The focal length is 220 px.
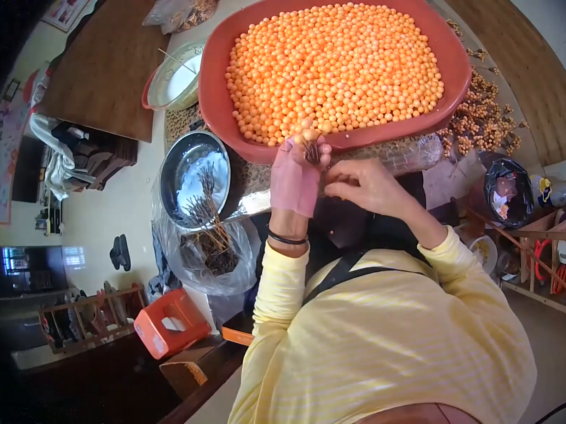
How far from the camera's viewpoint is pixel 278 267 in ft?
1.012

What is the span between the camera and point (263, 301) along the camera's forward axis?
327mm

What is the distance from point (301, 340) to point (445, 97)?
0.470m

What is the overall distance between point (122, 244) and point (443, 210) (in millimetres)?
1919

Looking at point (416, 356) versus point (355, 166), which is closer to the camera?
point (416, 356)

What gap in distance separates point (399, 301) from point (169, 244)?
0.899m

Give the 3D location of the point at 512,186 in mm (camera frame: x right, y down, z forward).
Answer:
(783, -93, 425)

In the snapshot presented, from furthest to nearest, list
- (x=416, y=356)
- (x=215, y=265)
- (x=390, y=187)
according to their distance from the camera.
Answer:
(x=215, y=265)
(x=390, y=187)
(x=416, y=356)

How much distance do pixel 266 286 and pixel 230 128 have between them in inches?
10.97

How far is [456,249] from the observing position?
25.7 cm

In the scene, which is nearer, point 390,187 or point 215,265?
point 390,187

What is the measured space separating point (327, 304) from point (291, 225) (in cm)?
12.1

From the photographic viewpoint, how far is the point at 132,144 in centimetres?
117.1

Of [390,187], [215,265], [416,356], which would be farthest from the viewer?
[215,265]

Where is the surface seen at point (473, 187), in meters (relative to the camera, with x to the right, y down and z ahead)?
(0.759, -0.103, 0.624)

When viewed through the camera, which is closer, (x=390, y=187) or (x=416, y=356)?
(x=416, y=356)

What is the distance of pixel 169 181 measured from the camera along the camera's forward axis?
0.462m

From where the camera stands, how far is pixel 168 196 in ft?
1.502

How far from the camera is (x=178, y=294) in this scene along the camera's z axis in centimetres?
102.4

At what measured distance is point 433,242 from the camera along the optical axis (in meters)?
0.270

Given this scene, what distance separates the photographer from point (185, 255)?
2.723 ft

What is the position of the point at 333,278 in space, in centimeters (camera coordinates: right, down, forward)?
(8.2, 11.2, 34.6)

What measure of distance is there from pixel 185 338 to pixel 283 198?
1061mm
